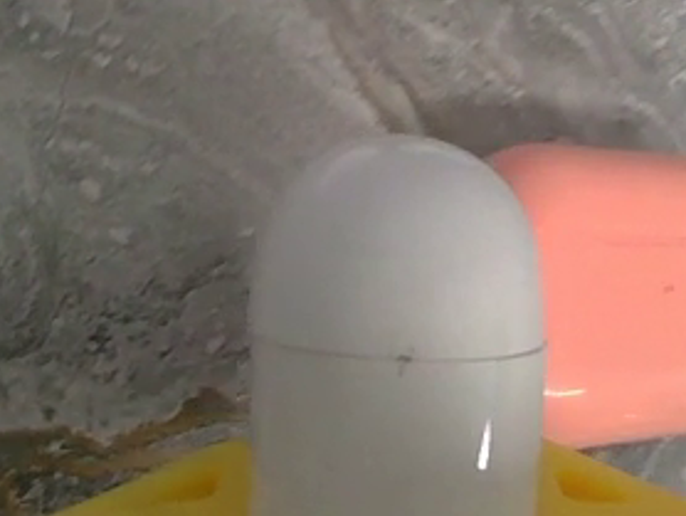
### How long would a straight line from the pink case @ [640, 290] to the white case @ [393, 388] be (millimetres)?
I get 82 millimetres.

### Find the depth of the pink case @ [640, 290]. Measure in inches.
The camera is 5.4 inches from the pink case @ [640, 290].

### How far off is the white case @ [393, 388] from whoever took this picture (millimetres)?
64 millimetres or so.

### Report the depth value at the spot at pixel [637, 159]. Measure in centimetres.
It's roughly 14.5 centimetres from the lens.

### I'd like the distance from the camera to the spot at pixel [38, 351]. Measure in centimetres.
Around 11.9 centimetres.

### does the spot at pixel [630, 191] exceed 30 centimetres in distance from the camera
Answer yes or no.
No

